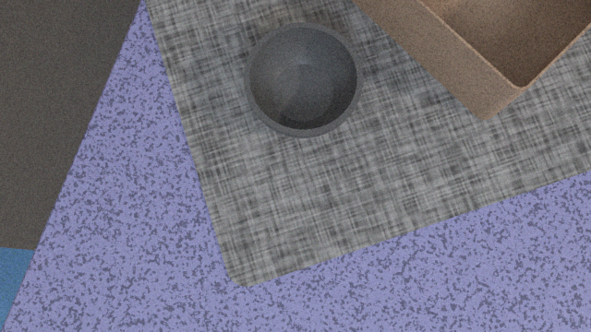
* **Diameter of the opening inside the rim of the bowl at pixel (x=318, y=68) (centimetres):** 7.4
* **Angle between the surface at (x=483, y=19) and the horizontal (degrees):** 0
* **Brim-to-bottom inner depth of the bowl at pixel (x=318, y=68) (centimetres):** 3.0
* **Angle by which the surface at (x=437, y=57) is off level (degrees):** 90
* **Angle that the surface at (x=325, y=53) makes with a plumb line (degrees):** 34
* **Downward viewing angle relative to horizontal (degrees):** 79
